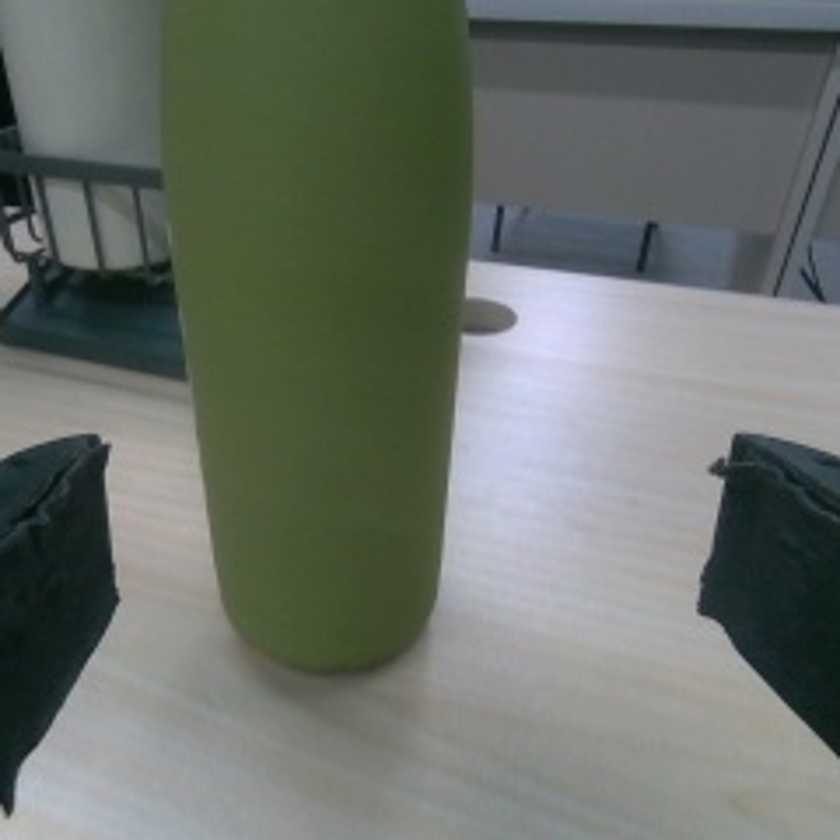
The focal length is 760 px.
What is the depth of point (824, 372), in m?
0.379
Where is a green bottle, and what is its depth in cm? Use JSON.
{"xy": [316, 85], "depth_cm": 13.6}
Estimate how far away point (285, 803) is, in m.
0.194
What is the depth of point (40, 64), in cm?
32.2
